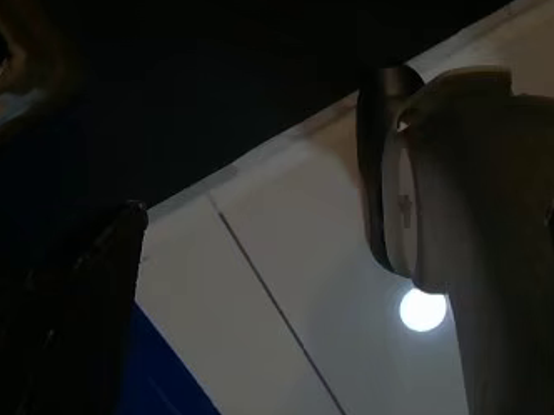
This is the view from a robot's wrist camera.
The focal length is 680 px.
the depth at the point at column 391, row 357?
68.3 centimeters.
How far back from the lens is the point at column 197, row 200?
65.7 centimeters.
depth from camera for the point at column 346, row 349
68.2 centimeters.
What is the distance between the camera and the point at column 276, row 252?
66.6 centimeters.
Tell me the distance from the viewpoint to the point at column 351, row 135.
63.6 centimeters.
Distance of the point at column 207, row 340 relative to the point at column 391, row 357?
18.2 centimeters.
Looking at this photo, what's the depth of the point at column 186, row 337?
68.5 centimeters.
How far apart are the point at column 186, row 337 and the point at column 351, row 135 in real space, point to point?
25.6 centimeters.
